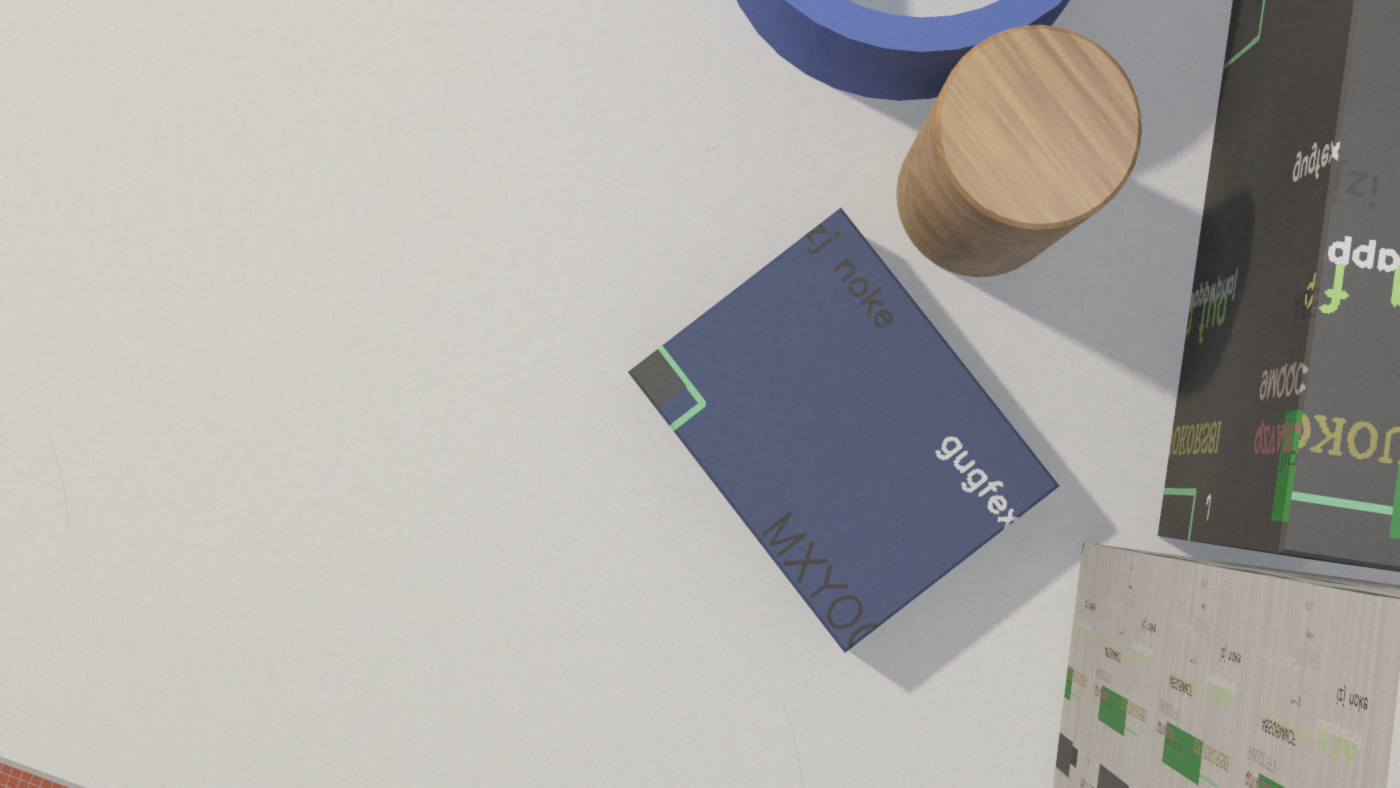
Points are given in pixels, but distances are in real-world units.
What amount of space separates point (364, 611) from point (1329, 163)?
23.9 centimetres

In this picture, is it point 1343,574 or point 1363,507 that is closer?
point 1363,507

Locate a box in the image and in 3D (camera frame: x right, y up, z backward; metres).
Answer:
(843, 429), at (0.033, -0.008, -0.392)

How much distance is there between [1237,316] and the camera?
370 millimetres

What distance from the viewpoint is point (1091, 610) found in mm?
391

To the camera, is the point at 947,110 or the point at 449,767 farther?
the point at 449,767

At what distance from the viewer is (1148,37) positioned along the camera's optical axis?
1.367ft

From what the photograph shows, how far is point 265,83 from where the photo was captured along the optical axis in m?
0.420

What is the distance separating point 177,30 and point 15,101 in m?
0.044

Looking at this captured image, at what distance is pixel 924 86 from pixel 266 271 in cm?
16.5

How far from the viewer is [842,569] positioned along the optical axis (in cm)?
39.0

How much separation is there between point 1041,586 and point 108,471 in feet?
0.746

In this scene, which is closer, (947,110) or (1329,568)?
(947,110)

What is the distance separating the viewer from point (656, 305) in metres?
0.416

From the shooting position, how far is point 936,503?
1.282 ft

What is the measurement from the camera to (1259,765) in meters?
0.260

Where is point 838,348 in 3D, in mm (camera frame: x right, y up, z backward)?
(32, 10, -393)

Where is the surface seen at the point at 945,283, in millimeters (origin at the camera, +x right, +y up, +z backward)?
(59, 27, -415)
